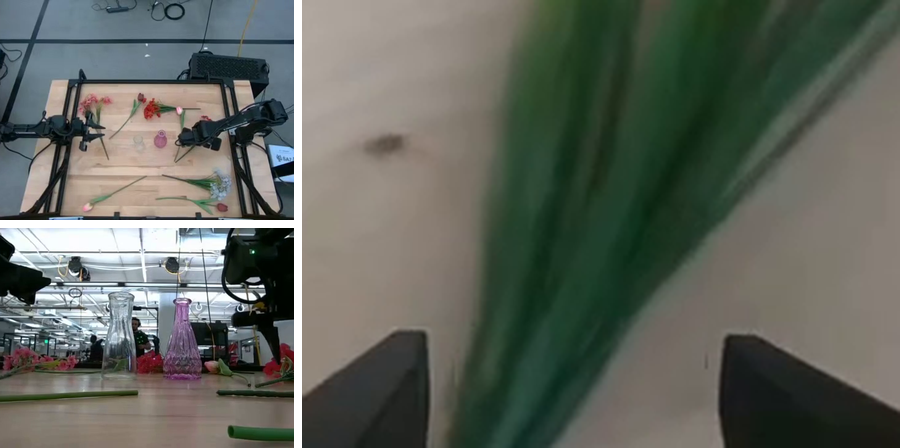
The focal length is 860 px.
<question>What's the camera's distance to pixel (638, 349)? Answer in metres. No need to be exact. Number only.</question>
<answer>0.14</answer>
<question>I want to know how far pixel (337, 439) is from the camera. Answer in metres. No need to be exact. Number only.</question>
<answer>0.07</answer>
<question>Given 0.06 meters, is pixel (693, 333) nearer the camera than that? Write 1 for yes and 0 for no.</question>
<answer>0</answer>
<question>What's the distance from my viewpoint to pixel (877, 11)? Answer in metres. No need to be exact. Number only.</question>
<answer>0.14</answer>
